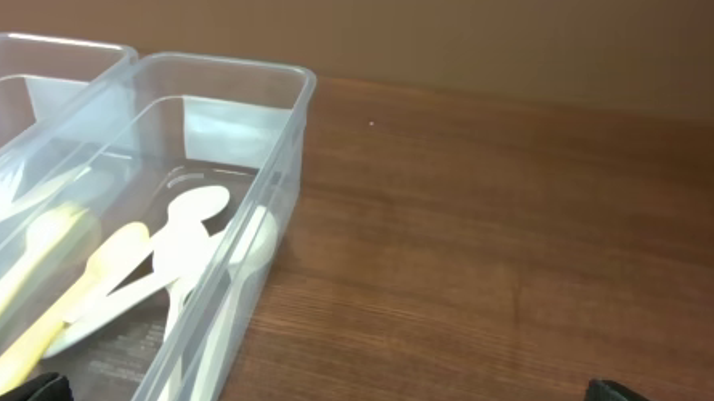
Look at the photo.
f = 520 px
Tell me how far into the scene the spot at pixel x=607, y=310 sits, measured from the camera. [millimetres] I'd say 347 mm.
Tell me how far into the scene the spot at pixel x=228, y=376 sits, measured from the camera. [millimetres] I'd say 279 mm.
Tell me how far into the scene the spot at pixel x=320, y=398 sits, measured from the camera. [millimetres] I'd say 274 mm.
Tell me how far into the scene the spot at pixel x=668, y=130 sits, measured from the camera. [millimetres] I'd say 567 mm.
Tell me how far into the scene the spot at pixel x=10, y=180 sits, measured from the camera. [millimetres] I'd say 342 mm.
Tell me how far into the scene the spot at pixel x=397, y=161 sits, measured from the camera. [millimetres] I'd say 476 mm.
